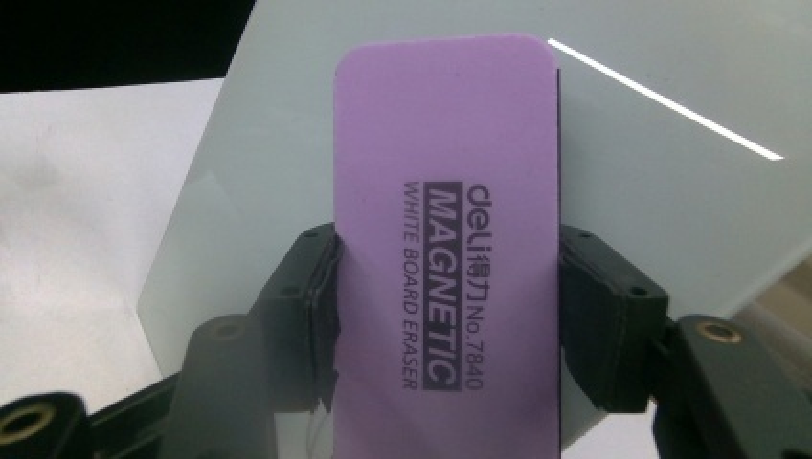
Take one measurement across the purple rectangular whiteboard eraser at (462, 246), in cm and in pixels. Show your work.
Actual size ≈ 4.3 cm
Opposite edges: (345, 246), (556, 246)
Size in pixels = 556 - 345 = 211 px
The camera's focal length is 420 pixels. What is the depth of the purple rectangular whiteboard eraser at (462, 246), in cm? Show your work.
Distance = focal length · actual size / size in pixels = 420 · 4.3 / 211 = 8.6 cm
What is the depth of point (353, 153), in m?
0.090
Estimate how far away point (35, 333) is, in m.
0.251
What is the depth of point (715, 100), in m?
0.097
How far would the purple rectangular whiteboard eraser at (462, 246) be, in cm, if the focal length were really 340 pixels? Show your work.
Distance = focal length · actual size / size in pixels = 340 · 4.3 / 211 = 6.9 cm
